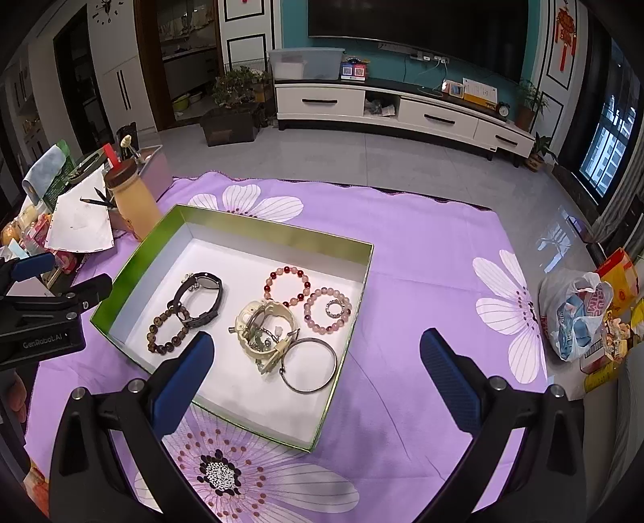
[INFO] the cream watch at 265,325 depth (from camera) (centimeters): 27
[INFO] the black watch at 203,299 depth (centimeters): 29
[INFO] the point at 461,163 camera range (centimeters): 143
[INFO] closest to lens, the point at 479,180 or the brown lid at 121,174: brown lid at 121,174
